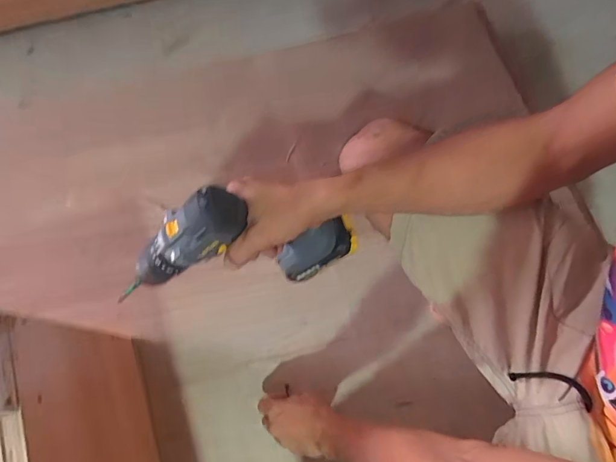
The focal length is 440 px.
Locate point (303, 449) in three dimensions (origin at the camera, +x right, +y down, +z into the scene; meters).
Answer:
(-0.006, 0.307, 0.617)

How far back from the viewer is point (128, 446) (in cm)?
64.0

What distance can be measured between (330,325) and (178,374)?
0.274 meters

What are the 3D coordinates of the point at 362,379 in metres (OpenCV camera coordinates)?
(0.092, 0.249, 0.738)

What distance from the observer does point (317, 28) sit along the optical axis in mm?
1400

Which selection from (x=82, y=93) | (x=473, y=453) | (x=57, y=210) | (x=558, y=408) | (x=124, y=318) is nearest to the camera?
(x=473, y=453)

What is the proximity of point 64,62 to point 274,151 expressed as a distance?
0.681m

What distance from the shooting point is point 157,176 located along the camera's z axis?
91.2 centimetres

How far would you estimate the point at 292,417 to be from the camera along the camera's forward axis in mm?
609

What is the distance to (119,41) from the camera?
3.788 ft

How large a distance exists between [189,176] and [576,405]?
0.755 meters

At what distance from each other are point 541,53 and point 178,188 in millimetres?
937

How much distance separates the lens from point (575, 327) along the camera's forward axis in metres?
0.451

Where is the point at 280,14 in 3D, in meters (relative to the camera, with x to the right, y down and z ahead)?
(-0.080, -0.636, 1.289)

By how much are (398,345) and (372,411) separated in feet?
0.384

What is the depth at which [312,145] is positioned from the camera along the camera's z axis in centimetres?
87.1

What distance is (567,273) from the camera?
18.27 inches

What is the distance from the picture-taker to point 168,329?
0.775 meters

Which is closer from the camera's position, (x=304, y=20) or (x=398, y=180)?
(x=398, y=180)

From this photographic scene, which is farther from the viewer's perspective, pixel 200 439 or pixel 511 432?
pixel 200 439

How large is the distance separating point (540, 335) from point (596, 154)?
192mm

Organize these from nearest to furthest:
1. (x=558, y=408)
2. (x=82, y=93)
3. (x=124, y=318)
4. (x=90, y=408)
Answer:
(x=558, y=408)
(x=90, y=408)
(x=124, y=318)
(x=82, y=93)

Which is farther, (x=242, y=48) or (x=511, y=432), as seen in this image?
(x=242, y=48)
